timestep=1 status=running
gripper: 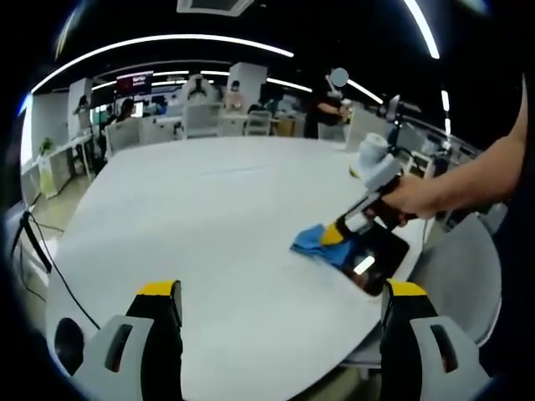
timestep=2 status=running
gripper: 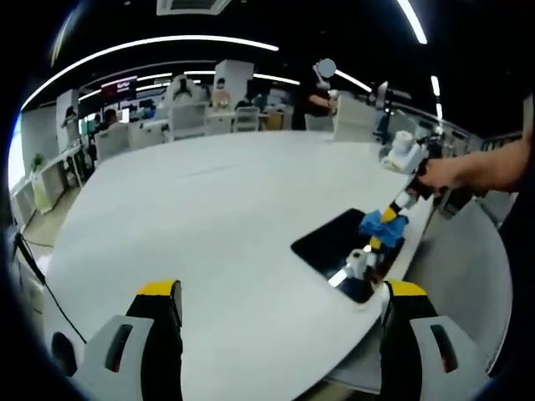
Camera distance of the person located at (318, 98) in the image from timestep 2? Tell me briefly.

I'd say 151.8 centimetres.

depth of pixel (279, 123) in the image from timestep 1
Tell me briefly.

It's roughly 396.1 centimetres from the lens.

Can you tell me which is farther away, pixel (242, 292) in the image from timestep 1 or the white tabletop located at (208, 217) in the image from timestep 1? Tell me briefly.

I think the white tabletop located at (208, 217) in the image from timestep 1.

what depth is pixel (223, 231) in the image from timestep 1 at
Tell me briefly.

32.9 centimetres from the camera.

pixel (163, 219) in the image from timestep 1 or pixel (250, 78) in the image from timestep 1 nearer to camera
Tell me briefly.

That's pixel (163, 219) in the image from timestep 1.

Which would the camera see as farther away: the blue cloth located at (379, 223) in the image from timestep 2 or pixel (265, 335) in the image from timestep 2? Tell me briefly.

The farther one is the blue cloth located at (379, 223) in the image from timestep 2.

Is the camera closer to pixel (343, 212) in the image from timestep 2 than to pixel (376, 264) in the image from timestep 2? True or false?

False

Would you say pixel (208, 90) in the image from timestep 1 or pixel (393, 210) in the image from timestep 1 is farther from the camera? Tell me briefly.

Pixel (208, 90) in the image from timestep 1, by depth.

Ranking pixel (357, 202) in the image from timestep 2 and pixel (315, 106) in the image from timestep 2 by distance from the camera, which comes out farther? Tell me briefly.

I'd go with pixel (315, 106) in the image from timestep 2.

